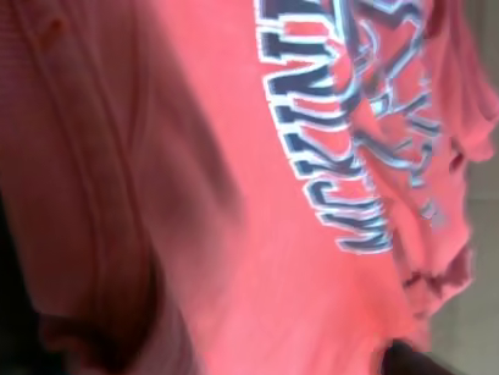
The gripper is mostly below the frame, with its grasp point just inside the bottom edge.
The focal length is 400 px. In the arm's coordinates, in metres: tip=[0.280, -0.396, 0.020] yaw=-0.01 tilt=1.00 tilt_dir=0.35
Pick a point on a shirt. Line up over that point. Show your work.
Shirt: at (249, 246)
Spot straight below the gripper: (183, 342)
Error right in the picture ≈ 0.047 m
Error up in the picture ≈ 0.016 m
Picture right, in the arm's axes = (cos(yaw), sin(yaw)) = (cos(-0.01), sin(-0.01)) = (1.000, -0.010)
Picture up, in the arm's axes = (-sin(yaw), cos(yaw)) = (0.010, 1.000)
Move = error right × picture right + error up × picture up = 0.047 × (1.000, -0.010) + 0.016 × (0.010, 1.000) = (0.047, 0.016) m
Target = tip + move = (0.280, -0.396) + (0.047, 0.016) = (0.327, -0.380) m
Distance to move = √(0.047² + 0.016²) = 0.050 m
Lined up to begin with (within 0.02 m)? 0.050 ≥ 0.02, so no
